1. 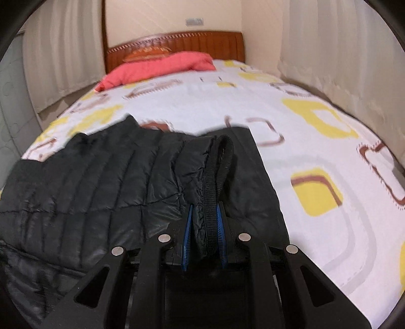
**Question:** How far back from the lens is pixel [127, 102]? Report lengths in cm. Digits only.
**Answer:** 51.4

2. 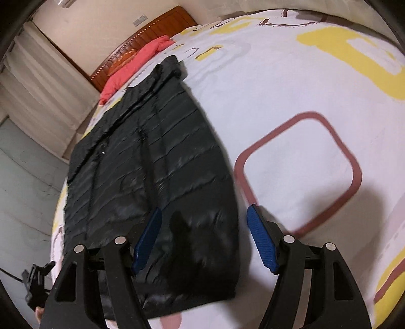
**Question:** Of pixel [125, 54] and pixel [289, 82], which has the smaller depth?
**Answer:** pixel [289, 82]

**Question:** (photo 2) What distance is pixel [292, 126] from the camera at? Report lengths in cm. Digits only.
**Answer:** 13.0

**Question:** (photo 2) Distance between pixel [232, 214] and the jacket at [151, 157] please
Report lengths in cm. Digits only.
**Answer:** 12.8

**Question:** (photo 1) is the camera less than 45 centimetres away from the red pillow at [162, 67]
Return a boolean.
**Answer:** False

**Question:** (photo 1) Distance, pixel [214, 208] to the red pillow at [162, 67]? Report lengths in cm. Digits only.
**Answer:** 105.5

